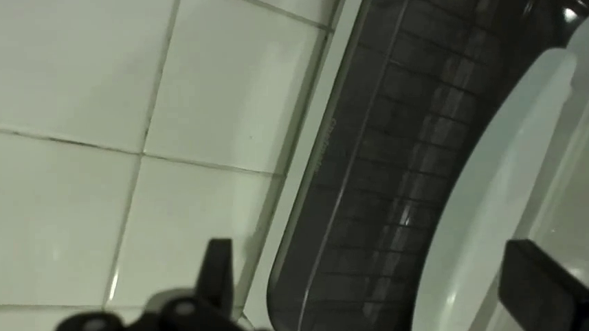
How far into the scene is the spot at pixel x=523, y=265, counting from the camera in inches? A rough figure will do.

6 in.

what depth is the spot at pixel x=162, y=187 at
Answer in inches. A rough figure will do.

13 in.

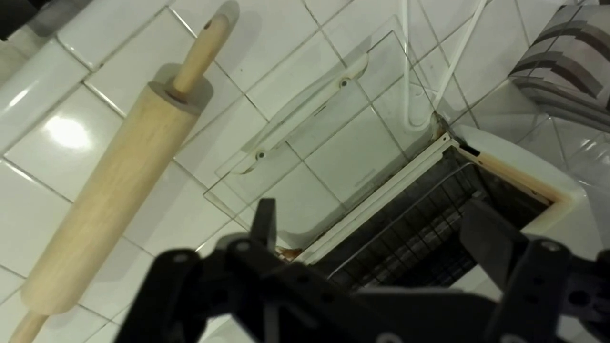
How far into the scene is the spot at pixel x=109, y=226, counting from the camera in inches? A rough figure will do.

14 in.

what depth is the spot at pixel x=86, y=97 at
Answer in inches. A rough figure will do.

14 in.

